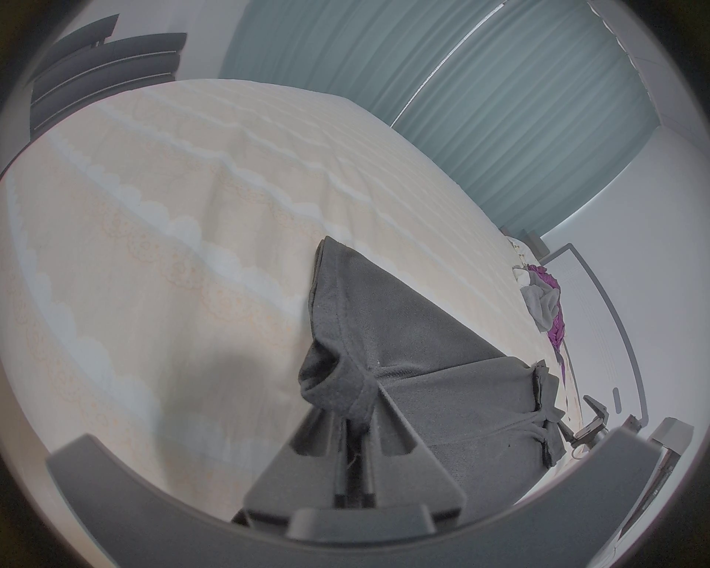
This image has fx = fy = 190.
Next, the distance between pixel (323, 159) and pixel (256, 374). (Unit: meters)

I'd say 0.236 m.

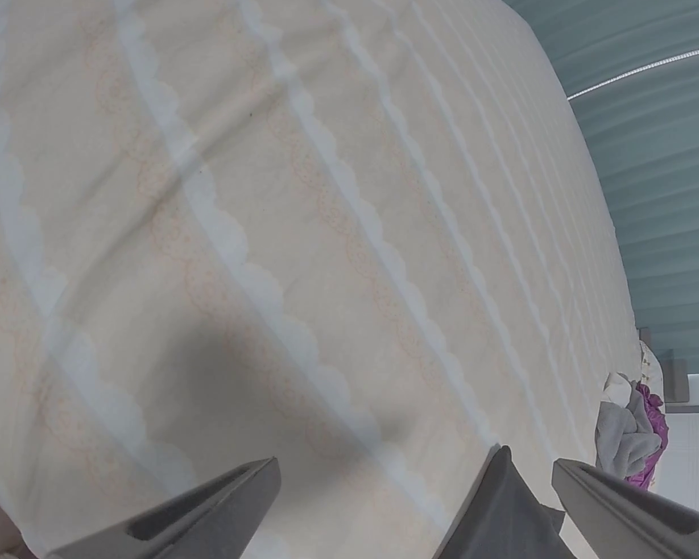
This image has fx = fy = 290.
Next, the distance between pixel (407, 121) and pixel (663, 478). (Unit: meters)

I'd say 1.646 m.

